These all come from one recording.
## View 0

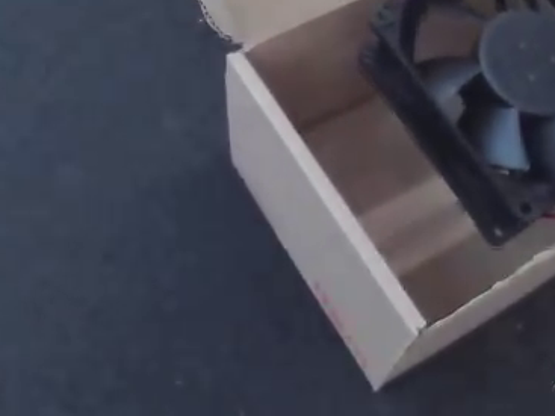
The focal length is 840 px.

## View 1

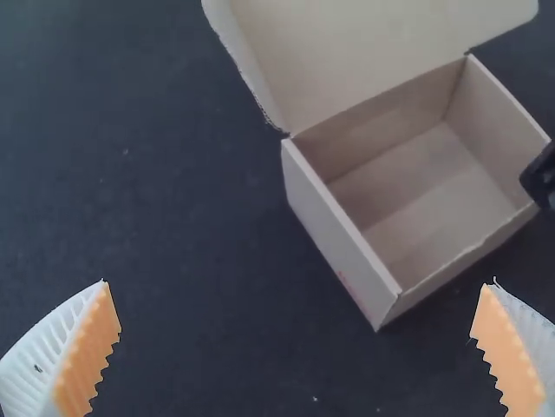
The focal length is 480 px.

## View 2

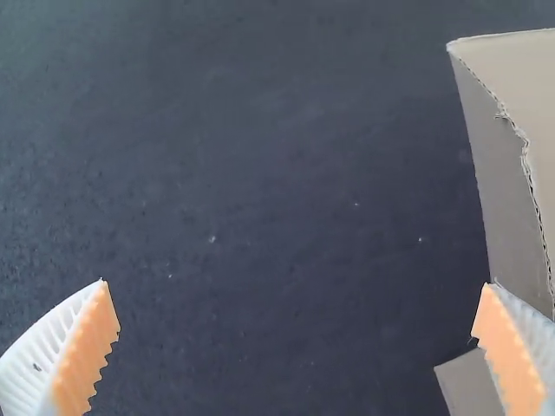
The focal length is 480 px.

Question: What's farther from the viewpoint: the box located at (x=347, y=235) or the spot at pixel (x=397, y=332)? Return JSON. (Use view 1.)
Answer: {"answer": "spot at pixel (x=397, y=332)"}

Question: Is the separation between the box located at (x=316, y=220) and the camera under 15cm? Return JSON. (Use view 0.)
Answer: {"answer": false}

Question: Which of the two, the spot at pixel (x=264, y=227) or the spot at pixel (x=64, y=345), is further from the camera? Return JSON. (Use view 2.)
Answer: {"answer": "spot at pixel (x=264, y=227)"}

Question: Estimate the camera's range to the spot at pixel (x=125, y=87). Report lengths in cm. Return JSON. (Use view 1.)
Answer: {"answer_cm": 45.4}

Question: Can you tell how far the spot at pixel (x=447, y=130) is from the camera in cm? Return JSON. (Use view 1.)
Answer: {"answer_cm": 42.2}

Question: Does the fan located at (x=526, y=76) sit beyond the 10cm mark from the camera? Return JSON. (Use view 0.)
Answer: {"answer": true}

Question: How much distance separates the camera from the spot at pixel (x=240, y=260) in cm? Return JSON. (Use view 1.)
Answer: {"answer_cm": 37.0}

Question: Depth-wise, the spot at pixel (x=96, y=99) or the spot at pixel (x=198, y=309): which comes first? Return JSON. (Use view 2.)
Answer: {"answer": "spot at pixel (x=198, y=309)"}

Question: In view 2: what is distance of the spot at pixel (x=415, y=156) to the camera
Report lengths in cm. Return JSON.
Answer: {"answer_cm": 33.1}

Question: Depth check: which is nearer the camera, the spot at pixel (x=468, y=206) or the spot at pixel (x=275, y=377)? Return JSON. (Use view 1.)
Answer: {"answer": "spot at pixel (x=275, y=377)"}

